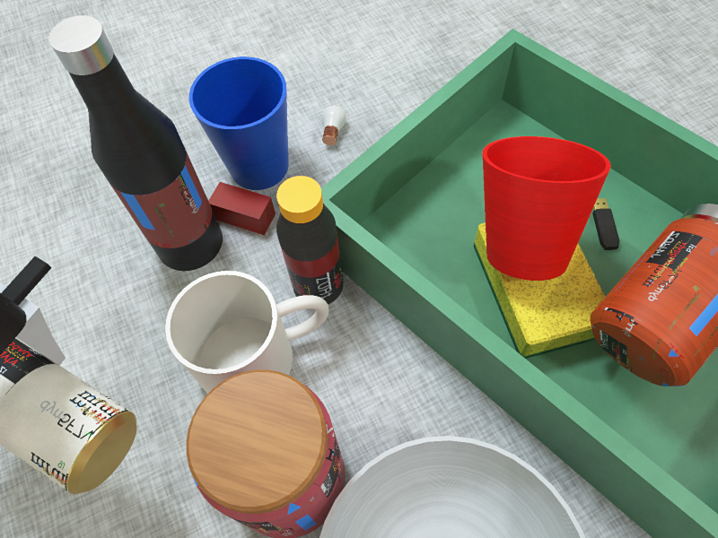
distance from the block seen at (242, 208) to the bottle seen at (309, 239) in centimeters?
13cm
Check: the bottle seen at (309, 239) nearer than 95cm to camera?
yes
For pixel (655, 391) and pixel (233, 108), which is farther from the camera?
pixel (233, 108)
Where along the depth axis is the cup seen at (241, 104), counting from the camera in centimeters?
56cm
